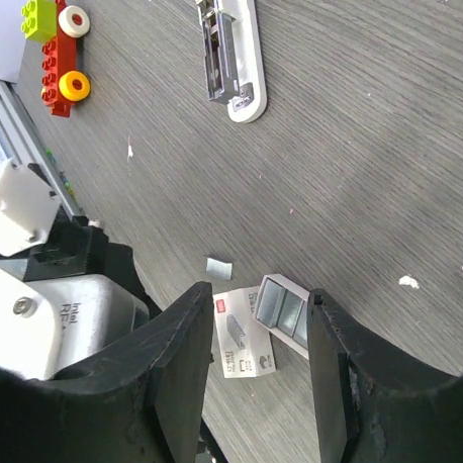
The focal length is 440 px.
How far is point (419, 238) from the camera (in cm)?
20.9
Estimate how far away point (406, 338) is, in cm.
21.4
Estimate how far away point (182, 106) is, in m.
0.34
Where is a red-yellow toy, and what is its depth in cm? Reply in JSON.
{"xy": [55, 25], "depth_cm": 43.0}
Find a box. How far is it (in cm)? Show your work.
Position in the image: (242, 336)
Edge pixels: (235, 290), (250, 376)
Span in pixels = sqrt((250 - 235)**2 + (376 - 290)**2) = 87 px
Actual span ~ 5.3 cm
Depth = focal length * actual span / span in pixels = 440 * 5.3 / 87 = 26.8 cm
